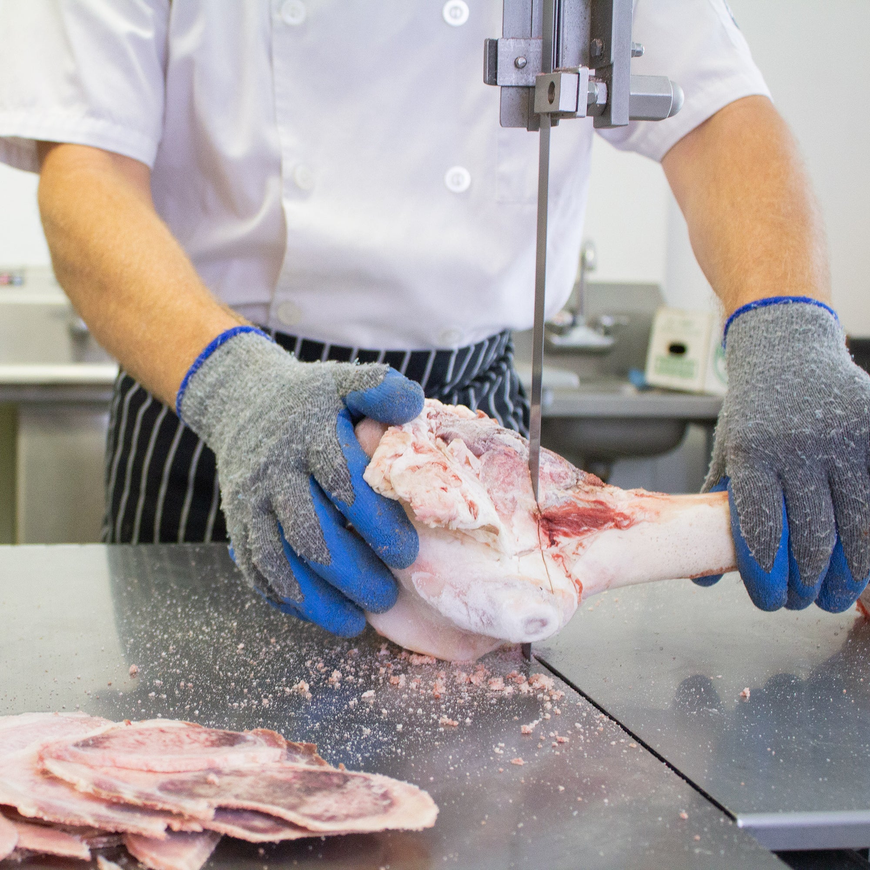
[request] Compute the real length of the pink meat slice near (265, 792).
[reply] 21.1 centimeters
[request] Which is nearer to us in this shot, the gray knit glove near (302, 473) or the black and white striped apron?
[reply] the gray knit glove
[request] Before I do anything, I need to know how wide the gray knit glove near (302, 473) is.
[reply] 14.1 centimeters
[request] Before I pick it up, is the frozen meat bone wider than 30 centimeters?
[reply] no
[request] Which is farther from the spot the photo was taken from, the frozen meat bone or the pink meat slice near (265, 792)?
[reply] the frozen meat bone
